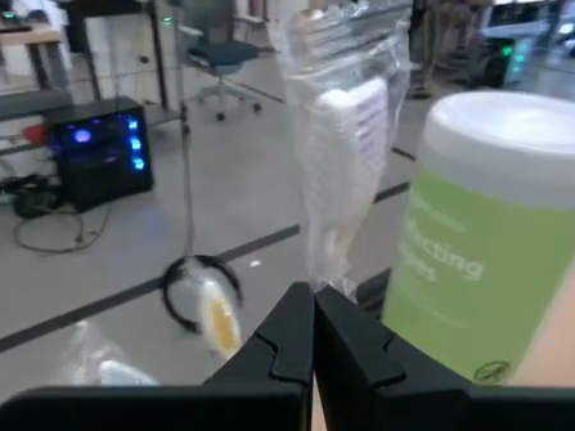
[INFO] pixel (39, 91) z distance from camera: 2.04 m
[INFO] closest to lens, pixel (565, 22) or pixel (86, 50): pixel (86, 50)
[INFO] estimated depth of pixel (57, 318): 1.47 m
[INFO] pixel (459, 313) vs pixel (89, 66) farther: pixel (89, 66)
